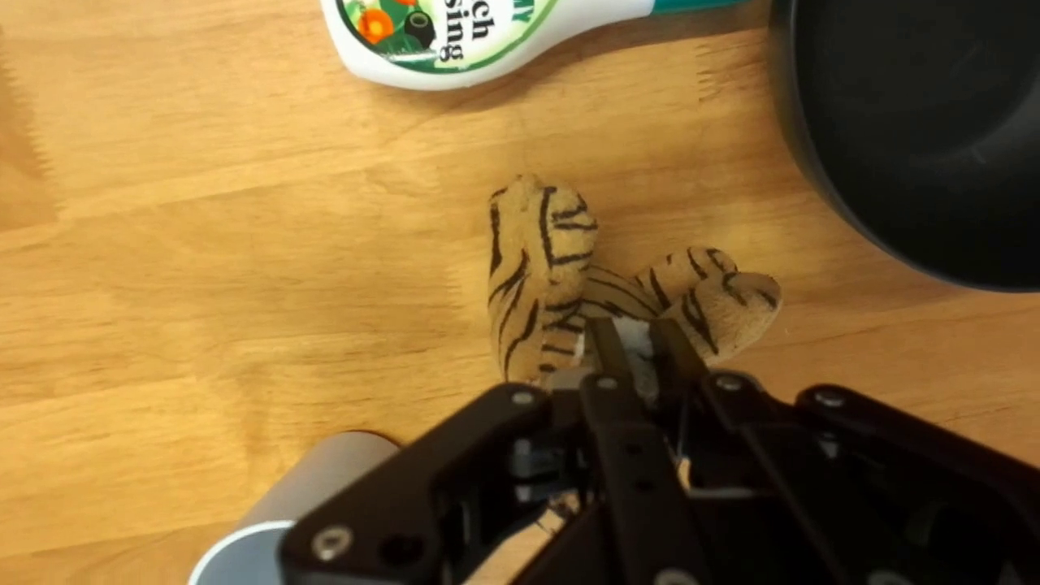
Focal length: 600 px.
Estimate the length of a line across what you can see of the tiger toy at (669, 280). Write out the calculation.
Actual size ≈ 9.5 cm
Edge pixels: (490, 280), (773, 280)
Size in the image = 773 - 490 = 283 px
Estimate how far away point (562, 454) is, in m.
0.121
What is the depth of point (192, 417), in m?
0.276
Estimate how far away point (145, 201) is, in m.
0.250
